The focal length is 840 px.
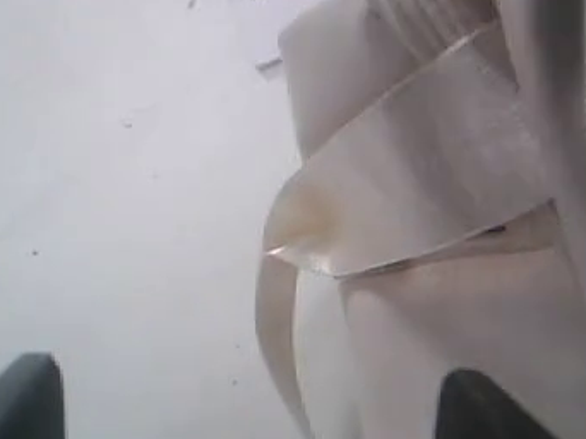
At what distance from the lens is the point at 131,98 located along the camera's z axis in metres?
0.352

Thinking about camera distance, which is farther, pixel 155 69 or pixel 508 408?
pixel 155 69

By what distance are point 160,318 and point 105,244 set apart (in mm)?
39

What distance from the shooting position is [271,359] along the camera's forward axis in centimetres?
31.4

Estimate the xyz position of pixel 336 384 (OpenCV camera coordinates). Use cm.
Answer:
(1.6, 6.0, 30.7)

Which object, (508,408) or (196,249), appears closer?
(508,408)

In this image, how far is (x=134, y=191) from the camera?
341 mm

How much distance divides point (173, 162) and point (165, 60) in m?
0.046

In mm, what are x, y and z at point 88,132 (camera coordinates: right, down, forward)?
(-86, -37, 352)

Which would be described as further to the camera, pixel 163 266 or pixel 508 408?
pixel 163 266

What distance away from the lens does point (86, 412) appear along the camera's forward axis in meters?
0.322

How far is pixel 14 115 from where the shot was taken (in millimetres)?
360

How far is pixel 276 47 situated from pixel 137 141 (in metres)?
0.069

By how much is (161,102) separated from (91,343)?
10.3 centimetres

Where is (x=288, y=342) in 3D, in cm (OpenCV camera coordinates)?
(-0.2, 4.5, 31.4)

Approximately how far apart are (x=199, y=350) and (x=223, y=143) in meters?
0.083

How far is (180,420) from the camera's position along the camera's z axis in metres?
0.315

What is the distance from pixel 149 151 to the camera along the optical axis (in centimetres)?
34.5

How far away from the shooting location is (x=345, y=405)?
11.97 inches

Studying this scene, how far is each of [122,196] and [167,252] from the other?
0.104 feet

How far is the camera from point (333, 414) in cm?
30.5
